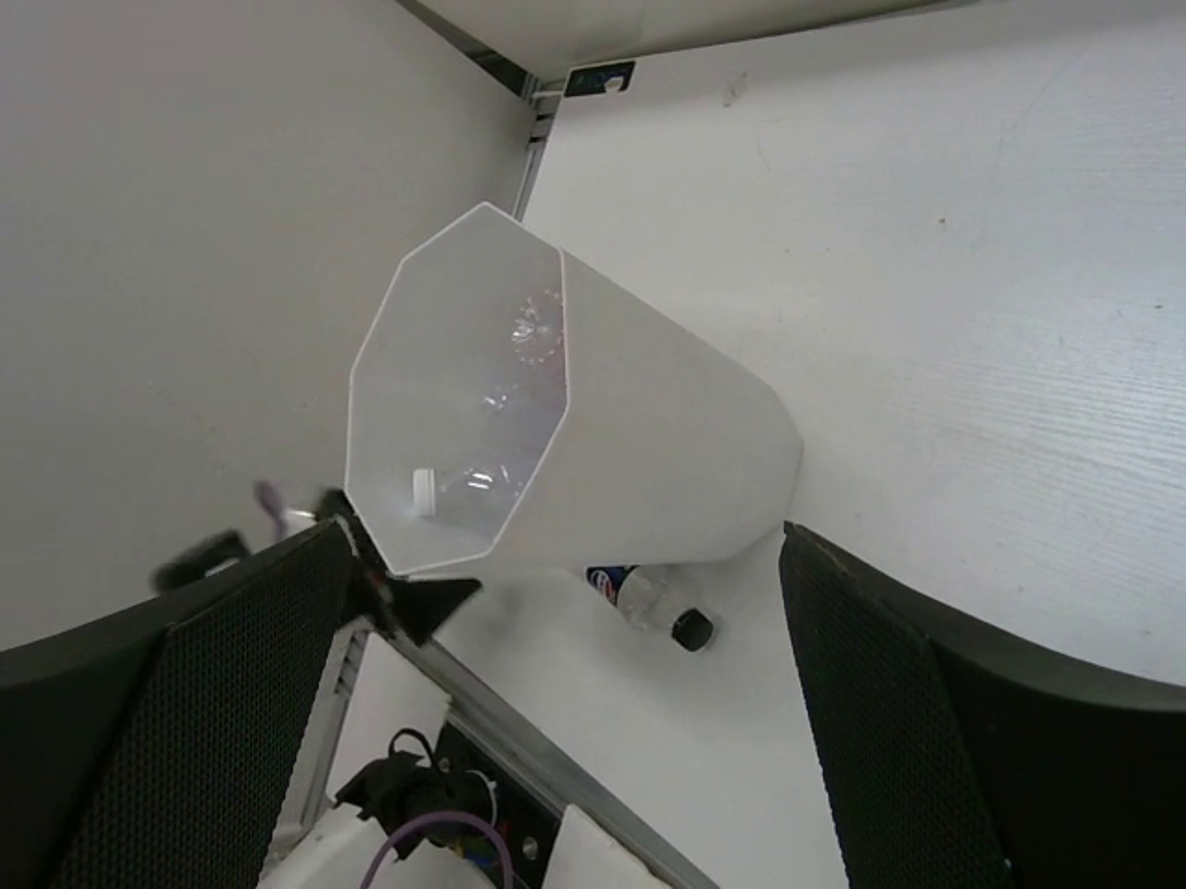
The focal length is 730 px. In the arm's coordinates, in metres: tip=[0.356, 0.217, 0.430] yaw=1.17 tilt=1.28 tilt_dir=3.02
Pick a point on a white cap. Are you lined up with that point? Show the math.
White cap: pixel (427, 476)
Where the gripper would land if lowered straight down: (1050, 624)
Error right in the image ≈ -0.302 m
Error up in the image ≈ 0.097 m
Image right, in the arm's axes = (cos(yaw), sin(yaw)) = (cos(1.17), sin(1.17)) = (0.390, 0.921)
Image up, in the arm's axes = (-sin(yaw), cos(yaw)) = (-0.921, 0.390)
Move = error right · image right + error up · image up = -0.302 · (0.390, 0.921) + 0.097 · (-0.921, 0.390) = (-0.207, -0.240) m
Target = tip + move = (0.356, 0.217) + (-0.207, -0.240) = (0.149, -0.023) m
Length of the move = √((-0.207)² + (-0.240)²) = 0.317 m
Lined up (within 0.02 m)? 0.317 ≥ 0.02, so no
